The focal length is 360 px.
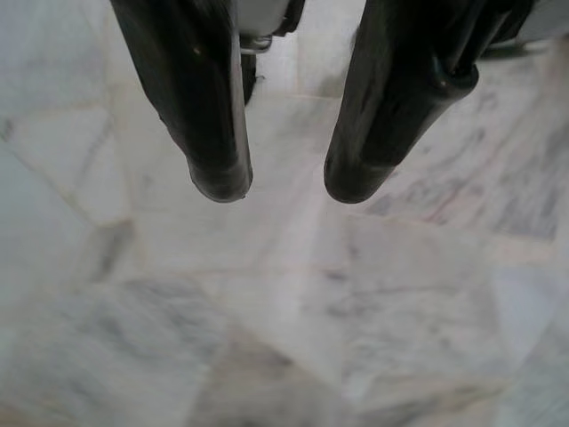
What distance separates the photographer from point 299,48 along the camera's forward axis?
667 millimetres

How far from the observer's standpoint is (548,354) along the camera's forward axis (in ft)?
2.789

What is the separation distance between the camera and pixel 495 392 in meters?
0.842

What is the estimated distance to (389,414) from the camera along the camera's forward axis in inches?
32.54

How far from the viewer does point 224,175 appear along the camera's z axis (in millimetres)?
81

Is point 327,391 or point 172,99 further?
point 327,391

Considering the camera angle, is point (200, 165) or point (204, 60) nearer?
point (204, 60)

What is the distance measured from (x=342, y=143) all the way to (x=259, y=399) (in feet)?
2.835

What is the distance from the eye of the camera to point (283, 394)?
81.6 cm

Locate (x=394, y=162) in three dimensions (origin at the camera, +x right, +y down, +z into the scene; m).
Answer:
(0.022, -0.010, 0.073)

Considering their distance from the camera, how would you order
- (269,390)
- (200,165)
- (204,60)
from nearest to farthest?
(204,60)
(200,165)
(269,390)

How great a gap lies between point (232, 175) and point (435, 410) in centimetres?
95.9

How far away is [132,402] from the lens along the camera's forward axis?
0.818 metres

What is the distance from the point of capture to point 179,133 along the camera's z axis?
0.065 metres

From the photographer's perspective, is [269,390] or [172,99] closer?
[172,99]

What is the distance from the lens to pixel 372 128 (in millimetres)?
65

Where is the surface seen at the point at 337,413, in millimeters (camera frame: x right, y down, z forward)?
(120, 466, 821)

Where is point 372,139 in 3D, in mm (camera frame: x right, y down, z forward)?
(16, -13, 67)

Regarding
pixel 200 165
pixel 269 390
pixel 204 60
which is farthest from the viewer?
pixel 269 390

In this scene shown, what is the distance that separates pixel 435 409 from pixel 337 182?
939 millimetres
